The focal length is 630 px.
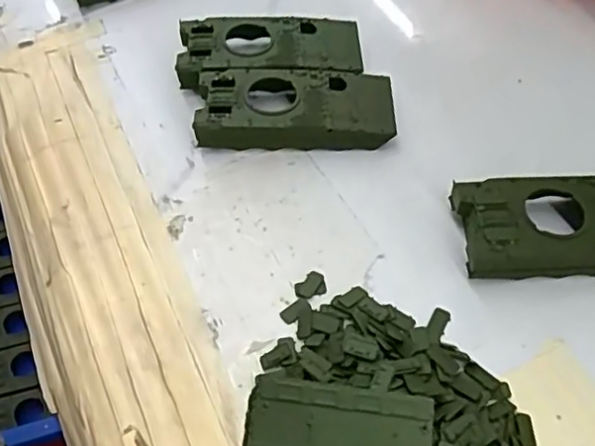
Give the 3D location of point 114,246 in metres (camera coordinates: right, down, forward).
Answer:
(-0.089, 0.011, 0.299)

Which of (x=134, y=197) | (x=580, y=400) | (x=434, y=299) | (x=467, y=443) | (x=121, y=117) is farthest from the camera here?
(x=121, y=117)

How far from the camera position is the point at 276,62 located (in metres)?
0.36

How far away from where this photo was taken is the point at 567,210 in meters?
0.32

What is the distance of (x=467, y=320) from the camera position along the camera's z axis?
0.28 metres

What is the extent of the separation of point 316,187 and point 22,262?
0.507ft

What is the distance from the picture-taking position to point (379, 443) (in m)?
0.15

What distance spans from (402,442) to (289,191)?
0.19 meters

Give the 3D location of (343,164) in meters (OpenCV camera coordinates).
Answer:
(0.024, -0.031, 0.339)

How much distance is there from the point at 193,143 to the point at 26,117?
103 millimetres

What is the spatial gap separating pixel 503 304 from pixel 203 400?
138mm

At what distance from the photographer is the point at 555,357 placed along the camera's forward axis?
267 mm

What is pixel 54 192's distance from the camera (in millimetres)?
319

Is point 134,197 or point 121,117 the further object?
point 121,117

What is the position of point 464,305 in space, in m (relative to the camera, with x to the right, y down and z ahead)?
(0.074, 0.037, 0.283)

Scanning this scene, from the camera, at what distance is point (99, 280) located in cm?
28.7

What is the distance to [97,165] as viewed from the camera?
33.1 centimetres

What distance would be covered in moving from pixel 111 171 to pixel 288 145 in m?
0.10

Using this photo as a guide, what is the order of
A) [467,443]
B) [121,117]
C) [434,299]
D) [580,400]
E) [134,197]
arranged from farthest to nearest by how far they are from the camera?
[121,117] → [134,197] → [434,299] → [580,400] → [467,443]

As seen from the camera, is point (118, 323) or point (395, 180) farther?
point (395, 180)

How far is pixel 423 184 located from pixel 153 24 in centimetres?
20.7

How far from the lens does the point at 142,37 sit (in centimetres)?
40.3

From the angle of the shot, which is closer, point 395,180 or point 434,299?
point 434,299
